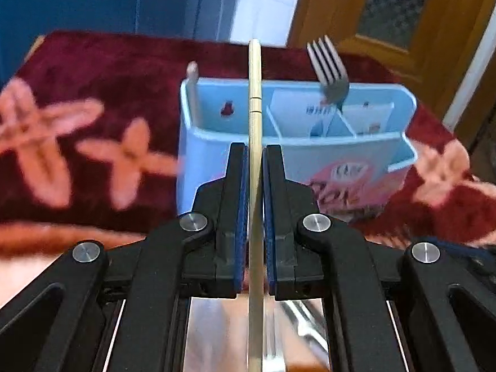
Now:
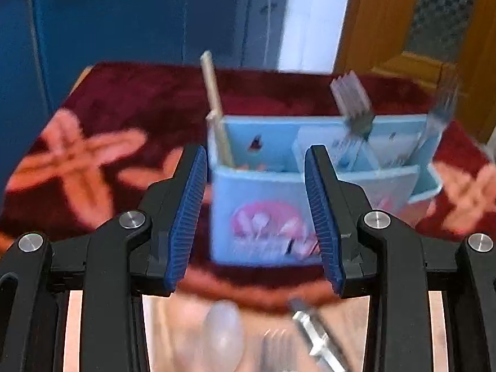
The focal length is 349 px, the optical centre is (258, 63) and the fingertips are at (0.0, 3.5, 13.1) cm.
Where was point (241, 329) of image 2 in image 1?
[222, 310]
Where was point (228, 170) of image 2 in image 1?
[204, 132]
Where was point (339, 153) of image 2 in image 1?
[313, 121]
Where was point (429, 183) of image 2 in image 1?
[406, 151]
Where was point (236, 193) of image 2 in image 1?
[211, 154]
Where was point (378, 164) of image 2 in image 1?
[354, 131]
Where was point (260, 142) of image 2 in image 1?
[232, 108]
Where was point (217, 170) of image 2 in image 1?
[193, 132]
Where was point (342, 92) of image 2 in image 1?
[319, 57]
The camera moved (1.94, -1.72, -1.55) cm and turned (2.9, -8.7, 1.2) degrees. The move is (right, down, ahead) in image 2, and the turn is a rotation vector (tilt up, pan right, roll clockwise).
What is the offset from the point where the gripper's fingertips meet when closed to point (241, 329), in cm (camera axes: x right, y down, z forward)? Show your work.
Match in image 1: (222, 310)
Lens distortion: large, but it has little effect on this depth
Without the rotation = (222, 310) rotated by (-2.9, 8.7, -1.2) degrees = (280, 337)
Disparity in x = 280 - 241 = 39 px
Pixels from centre = 280 - 258 = 22 px
Depth = (focal length · move right - pixels from centre · move ahead) / disparity = (349 · 1.94 - 22 · (-1.55)) / 39 = (677.06 - (-34.1)) / 39 = 711.16 / 39 = 18.2 cm
Right of the camera ≈ -1.2 cm
Down from the camera ≈ 17.7 cm
Offset = (right, down, depth) - fingertips = (-1.2, 17.7, 18.2) - (0.0, 3.5, 13.1) = (-1.2, 14.2, 5.1) cm
Between the fingers? no
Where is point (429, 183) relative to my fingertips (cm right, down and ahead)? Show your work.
Match in image 1: (406, 151)
Lens distortion: too large to triangulate
Estimated depth ≈ 26.7 cm
Right of the camera ≈ 15.0 cm
Down from the camera ≈ 10.5 cm
Offset = (right, down, depth) - fingertips = (15.0, 10.5, 26.7) - (0.0, 3.5, 13.1) = (15.0, 7.0, 13.6) cm
Between the fingers? no
